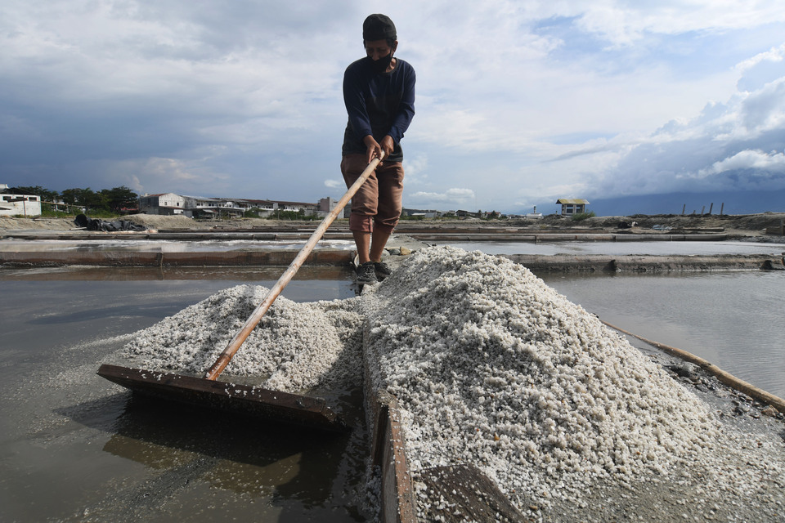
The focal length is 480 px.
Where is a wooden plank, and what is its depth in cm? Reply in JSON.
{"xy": [228, 396], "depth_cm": 152.5}
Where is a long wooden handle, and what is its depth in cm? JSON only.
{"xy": [286, 277], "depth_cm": 217.4}
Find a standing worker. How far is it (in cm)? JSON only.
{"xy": [373, 137], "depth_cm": 323.2}
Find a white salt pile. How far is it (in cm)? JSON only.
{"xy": [267, 347], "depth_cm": 204.8}
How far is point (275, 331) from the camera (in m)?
2.108
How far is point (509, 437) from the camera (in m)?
1.369
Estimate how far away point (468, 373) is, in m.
1.583
